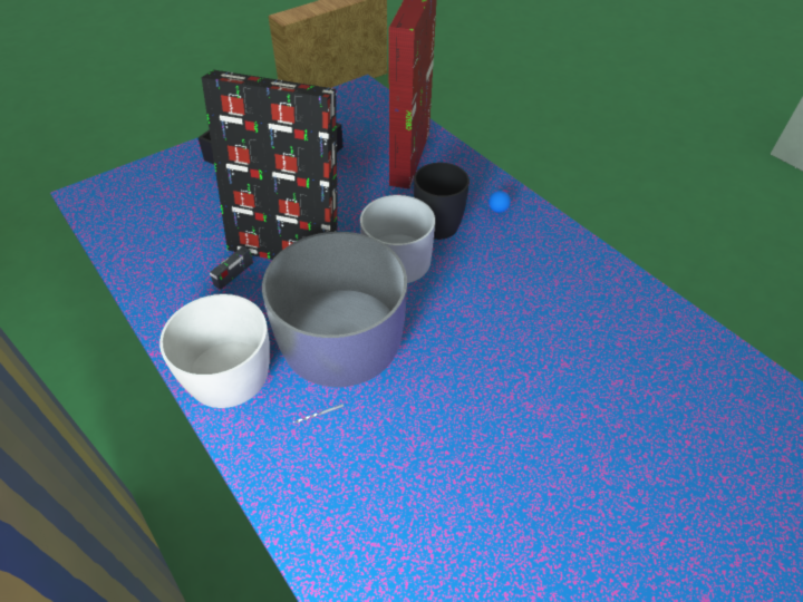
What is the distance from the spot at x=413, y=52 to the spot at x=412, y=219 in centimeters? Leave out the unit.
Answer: 22
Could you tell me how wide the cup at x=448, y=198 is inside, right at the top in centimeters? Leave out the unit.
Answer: 7
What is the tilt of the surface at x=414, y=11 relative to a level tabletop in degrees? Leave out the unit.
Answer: 1
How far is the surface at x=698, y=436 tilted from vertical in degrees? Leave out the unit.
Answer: 90
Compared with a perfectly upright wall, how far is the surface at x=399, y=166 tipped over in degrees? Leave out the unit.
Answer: 0
